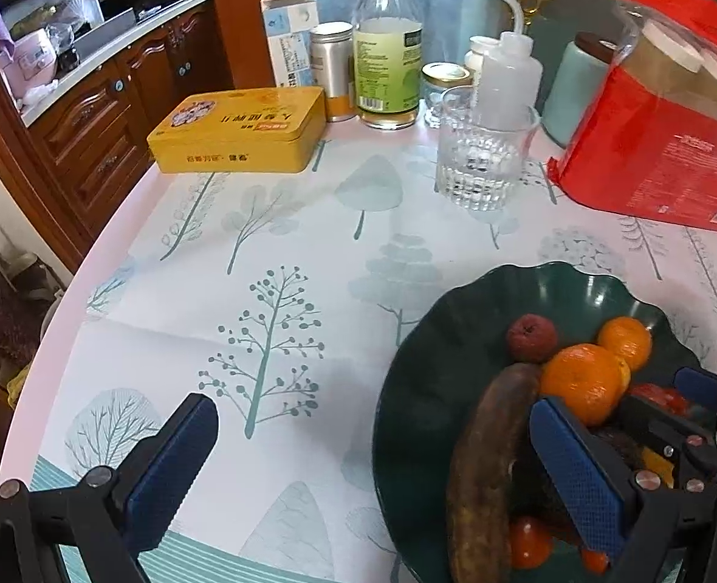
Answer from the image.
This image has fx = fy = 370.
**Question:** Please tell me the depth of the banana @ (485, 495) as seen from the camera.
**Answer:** approx. 15.1 centimetres

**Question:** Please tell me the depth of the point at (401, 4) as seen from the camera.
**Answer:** approx. 28.7 centimetres

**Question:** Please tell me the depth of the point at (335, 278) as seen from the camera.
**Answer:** approx. 27.5 centimetres

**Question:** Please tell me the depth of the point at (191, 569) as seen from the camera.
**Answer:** approx. 16.1 centimetres

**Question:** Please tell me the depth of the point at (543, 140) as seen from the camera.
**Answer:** approx. 38.2 centimetres

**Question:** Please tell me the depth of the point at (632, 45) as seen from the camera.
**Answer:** approx. 17.4 centimetres

